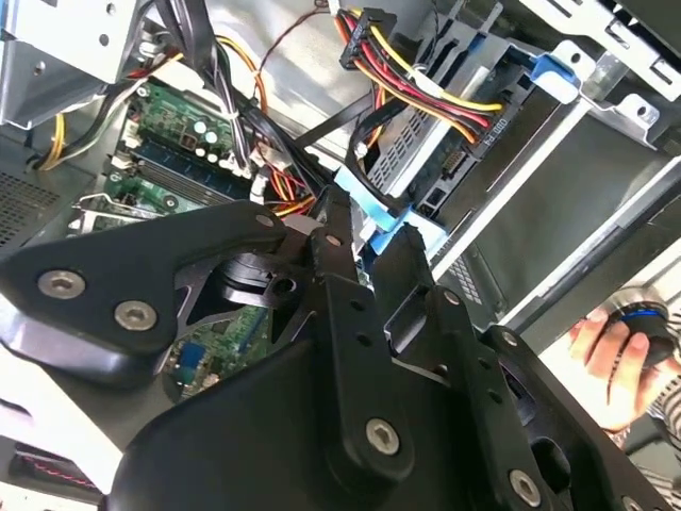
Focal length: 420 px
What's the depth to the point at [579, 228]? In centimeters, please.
Maybe 21.0 centimeters.
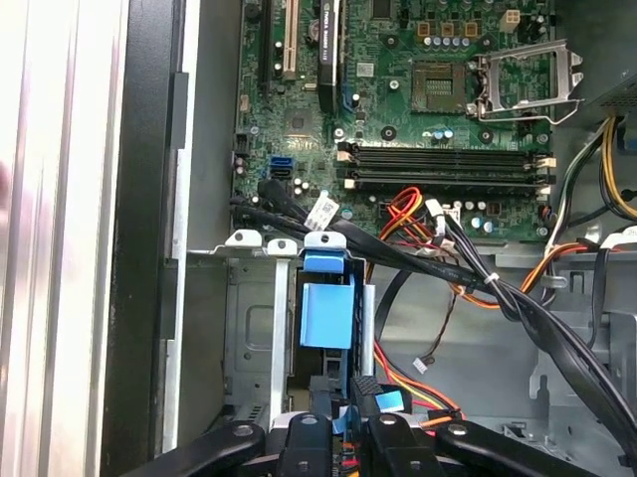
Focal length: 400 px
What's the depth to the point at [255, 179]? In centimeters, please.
Maybe 30.9 centimeters.
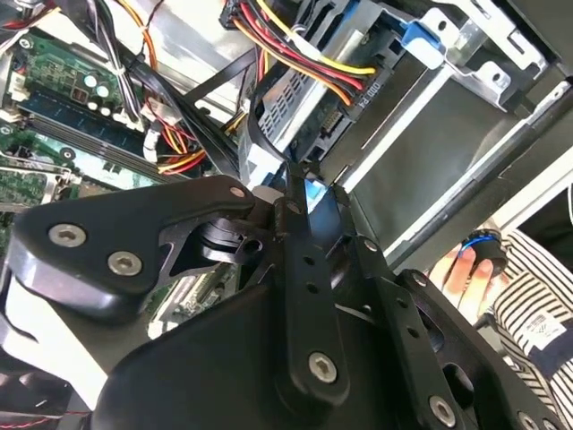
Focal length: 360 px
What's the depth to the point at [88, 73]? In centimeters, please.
Maybe 25.2 centimeters.
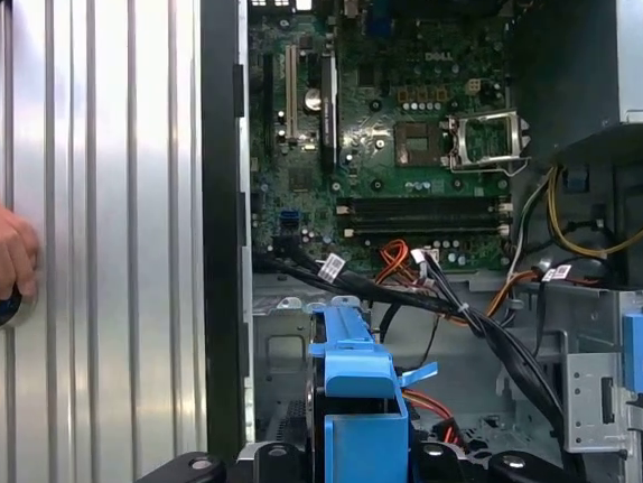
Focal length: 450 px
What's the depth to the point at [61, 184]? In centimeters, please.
Maybe 42.6 centimeters.
